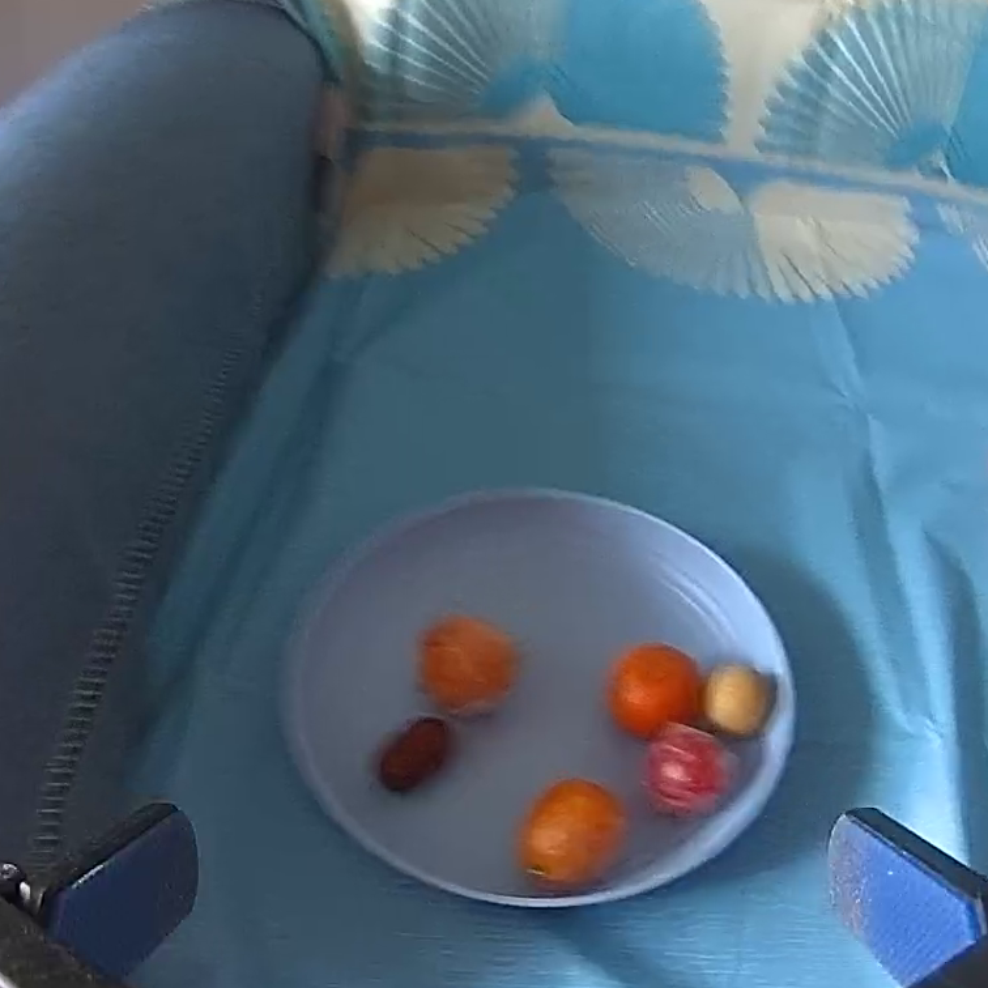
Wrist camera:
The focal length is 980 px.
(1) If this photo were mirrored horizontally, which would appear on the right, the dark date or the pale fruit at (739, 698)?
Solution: The dark date.
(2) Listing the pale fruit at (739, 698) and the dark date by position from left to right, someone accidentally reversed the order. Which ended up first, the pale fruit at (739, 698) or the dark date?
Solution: The pale fruit.
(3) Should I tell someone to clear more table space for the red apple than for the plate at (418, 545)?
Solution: No.
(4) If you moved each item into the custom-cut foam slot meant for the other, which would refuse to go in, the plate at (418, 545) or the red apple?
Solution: The plate.
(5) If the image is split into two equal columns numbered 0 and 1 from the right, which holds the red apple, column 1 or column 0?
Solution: Column 0.
